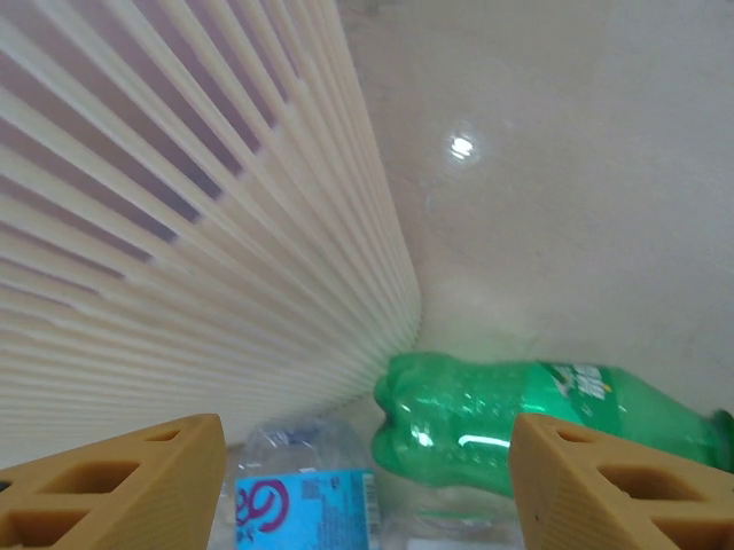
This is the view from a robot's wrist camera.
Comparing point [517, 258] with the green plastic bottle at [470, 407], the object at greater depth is point [517, 258].
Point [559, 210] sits 11 inches from the camera.
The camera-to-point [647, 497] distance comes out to 3 inches.
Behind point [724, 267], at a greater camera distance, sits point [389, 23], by 6 inches.
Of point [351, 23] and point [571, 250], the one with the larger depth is point [351, 23].
